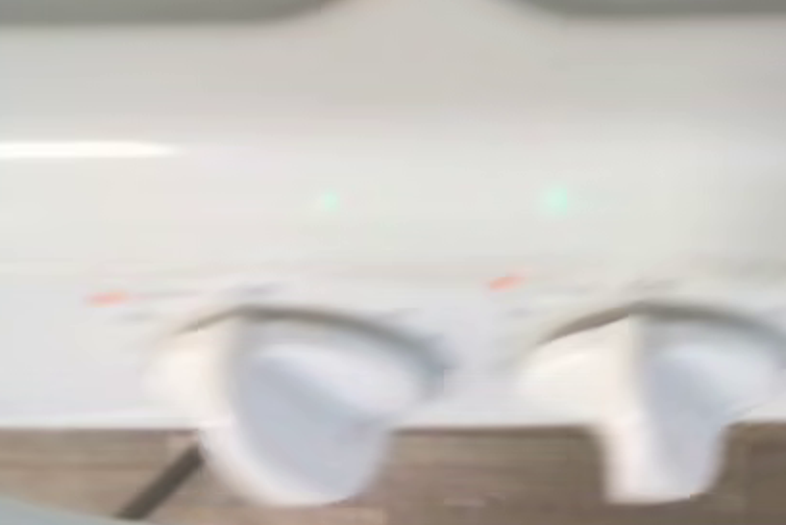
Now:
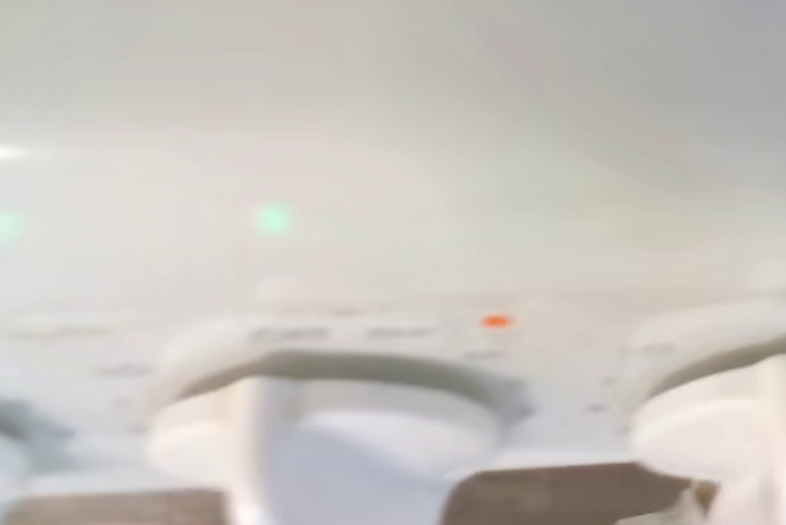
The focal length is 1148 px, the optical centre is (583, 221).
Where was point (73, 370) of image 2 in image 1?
out of view
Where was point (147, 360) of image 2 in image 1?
out of view
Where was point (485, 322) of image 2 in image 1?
out of view
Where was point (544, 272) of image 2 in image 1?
out of view
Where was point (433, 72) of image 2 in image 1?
out of view
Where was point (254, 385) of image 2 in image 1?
out of view
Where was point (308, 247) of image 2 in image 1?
out of view
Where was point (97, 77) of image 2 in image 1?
out of view
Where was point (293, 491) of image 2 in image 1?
out of view
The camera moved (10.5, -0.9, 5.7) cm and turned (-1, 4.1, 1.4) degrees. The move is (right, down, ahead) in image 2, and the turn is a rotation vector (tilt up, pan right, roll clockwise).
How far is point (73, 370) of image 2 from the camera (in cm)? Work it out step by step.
Match in image 1: out of view, so can't triangulate
Depth by eye: about 15.2 cm
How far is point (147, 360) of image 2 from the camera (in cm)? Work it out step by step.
Match in image 1: out of view, so can't triangulate
Depth by eye: about 15.1 cm
